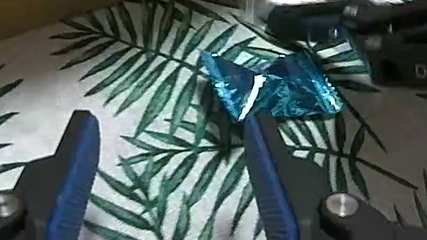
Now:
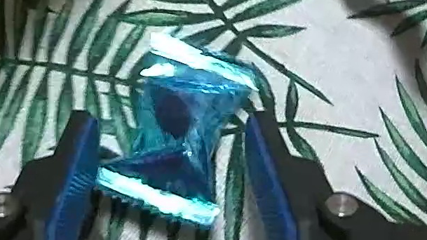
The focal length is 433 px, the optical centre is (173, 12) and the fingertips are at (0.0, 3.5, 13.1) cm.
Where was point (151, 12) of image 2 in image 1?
[267, 50]
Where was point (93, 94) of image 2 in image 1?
[211, 92]
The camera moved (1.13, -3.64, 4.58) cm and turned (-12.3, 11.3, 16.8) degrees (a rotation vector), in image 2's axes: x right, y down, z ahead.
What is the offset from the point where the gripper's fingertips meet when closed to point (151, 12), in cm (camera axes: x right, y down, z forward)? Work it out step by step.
Match in image 1: (267, 50)
Lens distortion: small
With the camera's turn undone = (267, 50) rotated by (12.3, -11.3, -16.8) degrees = (175, -58)
Parallax in y = -58 − 12 = -70 px
Pixels from centre = -58 − 12 = -70 px
Depth = (focal length × move down − pixels from centre × move ahead) / parallax = (433 × (-3.64) − (-70) × 4.58) / (-70) = (-1576.12 − (-320.6)) / (-70) = -1255.52 / (-70) = 17.9 cm
Right of the camera = (x − centre x) × depth / focal length = (151 − 173) × 17.9 / 433 = -0.9 cm
Down from the camera = (y − centre y) × depth / focal length = (12 − 12) × 17.9 / 433 = 0.0 cm
Offset = (right, down, depth) − fingertips = (-0.9, 0.0, 17.9) − (0.0, 3.5, 13.1) = (-0.9, -3.5, 4.8) cm
Is that point where the fingertips would close? no
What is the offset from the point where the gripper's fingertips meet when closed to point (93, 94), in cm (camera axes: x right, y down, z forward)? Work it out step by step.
Match in image 1: (211, 92)
Lens distortion: small
With the camera's turn undone = (211, 92) rotated by (12.3, -11.3, -16.8) degrees = (134, -3)
Parallax in y = -3 − 94 = -97 px
Pixels from centre = -3 − 12 = -15 px
Depth = (focal length × move down − pixels from centre × move ahead) / parallax = (433 × (-3.64) − (-15) × 4.58) / (-97) = (-1576.12 − (-68.7)) / (-97) = -1507.42 / (-97) = 15.5 cm
Right of the camera = (x − centre x) × depth / focal length = (93 − 173) × 15.5 / 433 = -2.9 cm
Down from the camera = (y − centre y) × depth / focal length = (94 − 12) × 15.5 / 433 = 2.9 cm
Offset = (right, down, depth) − fingertips = (-2.9, 2.9, 15.5) − (0.0, 3.5, 13.1) = (-2.9, -0.6, 2.4) cm
Is that point where the fingertips would close? no
